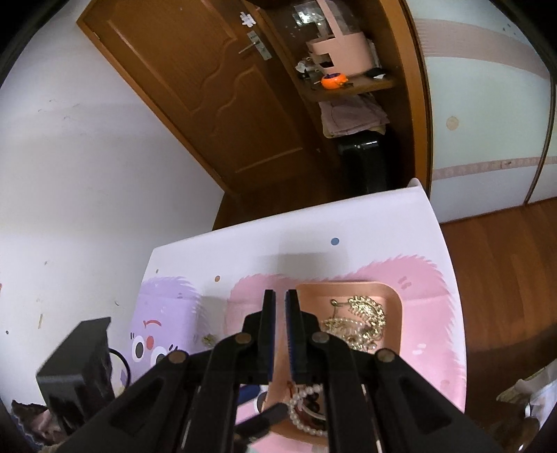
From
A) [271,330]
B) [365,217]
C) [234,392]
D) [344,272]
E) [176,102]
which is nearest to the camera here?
[234,392]

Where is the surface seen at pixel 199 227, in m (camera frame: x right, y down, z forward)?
(-0.537, -0.088, 1.369)

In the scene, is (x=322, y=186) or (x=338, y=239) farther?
(x=322, y=186)

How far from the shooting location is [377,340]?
0.201 m

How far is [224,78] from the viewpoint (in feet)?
2.955

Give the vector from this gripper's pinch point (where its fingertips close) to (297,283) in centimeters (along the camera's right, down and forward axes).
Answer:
(2.5, 2.3, 16.3)

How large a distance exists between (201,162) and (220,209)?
0.389 m

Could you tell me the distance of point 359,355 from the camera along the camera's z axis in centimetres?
6.6

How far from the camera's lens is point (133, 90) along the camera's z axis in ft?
2.823

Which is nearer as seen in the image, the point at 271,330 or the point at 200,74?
the point at 271,330

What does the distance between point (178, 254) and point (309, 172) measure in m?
1.176

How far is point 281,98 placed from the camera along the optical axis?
1.010m

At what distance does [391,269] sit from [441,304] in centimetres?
8.0

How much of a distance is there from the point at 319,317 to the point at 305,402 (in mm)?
108

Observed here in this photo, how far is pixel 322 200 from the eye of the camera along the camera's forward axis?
124.1cm

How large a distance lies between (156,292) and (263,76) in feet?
3.671

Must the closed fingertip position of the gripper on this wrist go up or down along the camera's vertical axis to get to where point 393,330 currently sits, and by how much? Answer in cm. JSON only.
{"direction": "down", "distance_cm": 6.1}

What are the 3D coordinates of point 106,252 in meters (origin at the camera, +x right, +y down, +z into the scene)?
(-0.808, 0.058, 0.760)

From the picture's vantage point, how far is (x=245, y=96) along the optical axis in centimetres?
100.1

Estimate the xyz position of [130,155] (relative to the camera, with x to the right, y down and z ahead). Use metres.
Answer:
(-0.826, -0.473, 0.909)

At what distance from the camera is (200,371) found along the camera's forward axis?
0.060 metres

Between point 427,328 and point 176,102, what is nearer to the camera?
point 427,328

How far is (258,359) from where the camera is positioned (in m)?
0.068

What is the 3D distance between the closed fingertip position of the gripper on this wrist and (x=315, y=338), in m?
0.056

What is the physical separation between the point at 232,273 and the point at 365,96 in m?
0.998

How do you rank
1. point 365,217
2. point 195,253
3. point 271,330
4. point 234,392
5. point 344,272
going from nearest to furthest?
point 234,392 < point 271,330 < point 344,272 < point 365,217 < point 195,253

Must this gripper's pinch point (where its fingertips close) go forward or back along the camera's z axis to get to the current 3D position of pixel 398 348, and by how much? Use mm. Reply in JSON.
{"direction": "forward", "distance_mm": 28}
